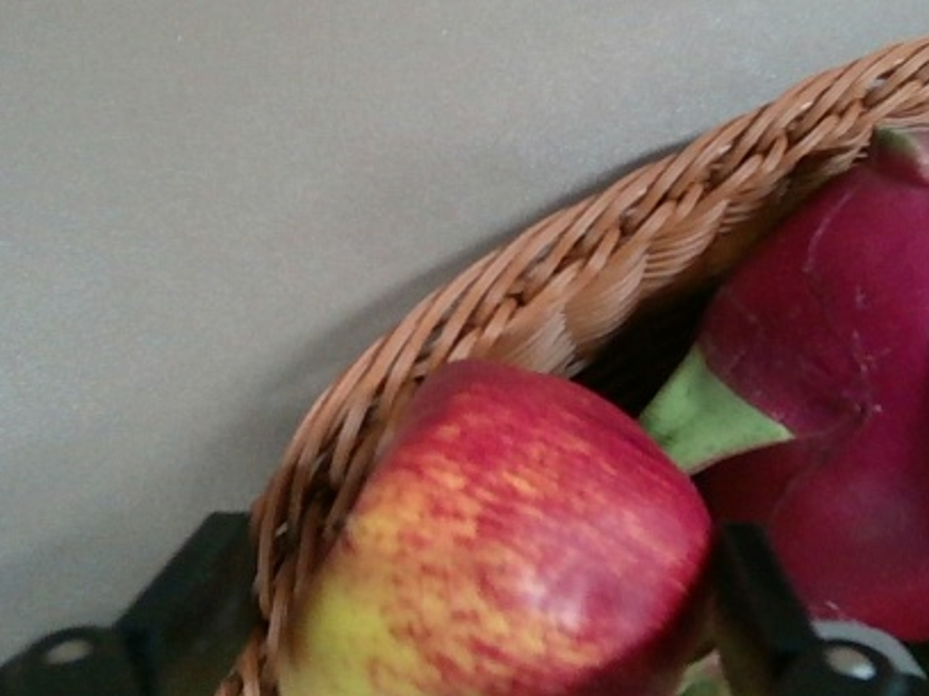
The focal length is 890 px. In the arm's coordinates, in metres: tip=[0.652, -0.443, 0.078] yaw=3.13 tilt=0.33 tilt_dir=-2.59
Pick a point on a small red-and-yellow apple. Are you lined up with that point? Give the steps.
Small red-and-yellow apple: pixel (497, 590)
Spot straight below the gripper: (482, 579)
Gap right in the image ≈ -0.008 m
Gap up in the image ≈ 0.011 m
Image right, in the arm's axes = (cos(yaw), sin(yaw)) = (cos(3.13), sin(3.13)) = (-1.000, 0.012)
Image up, in the arm's axes = (-sin(yaw), cos(yaw)) = (-0.012, -1.000)
Move = gap right × image right + gap up × image up = -0.008 × (-1.000, 0.012) + 0.011 × (-0.012, -1.000) = (0.008, -0.011) m
Target = tip + move = (0.652, -0.443) + (0.008, -0.011) = (0.660, -0.454) m
Length of the move = √(0.008² + (-0.011)²) = 0.014 m
Lined up (within 0.02 m)? 0.014 < 0.02, so yes
